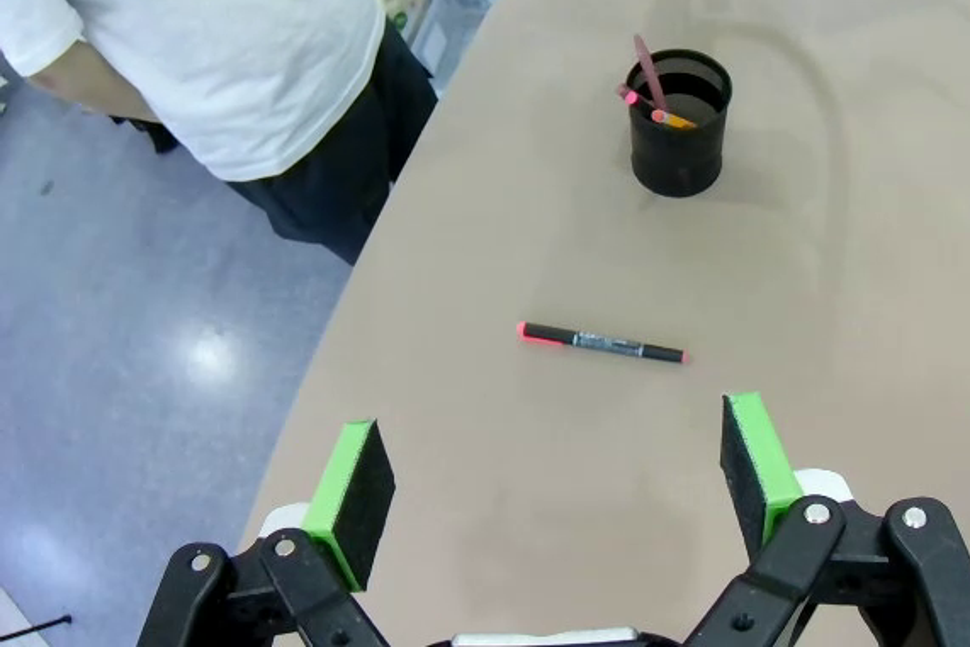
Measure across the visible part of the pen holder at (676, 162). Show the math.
Real span ~ 12.5 cm
Edge pixels: (667, 196), (687, 51)
Span in pixels = sqrt((687 - 667)**2 + (196 - 51)**2) = 146 px
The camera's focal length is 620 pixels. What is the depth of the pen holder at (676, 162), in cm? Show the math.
Depth = focal length * real span / span in pixels = 620 * 12.5 / 146 = 53.1 cm
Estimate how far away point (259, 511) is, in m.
0.47
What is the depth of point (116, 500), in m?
1.49
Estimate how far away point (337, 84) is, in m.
0.73
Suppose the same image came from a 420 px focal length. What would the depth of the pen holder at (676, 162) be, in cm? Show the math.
Depth = focal length * real span / span in pixels = 420 * 12.5 / 146 = 36.0 cm
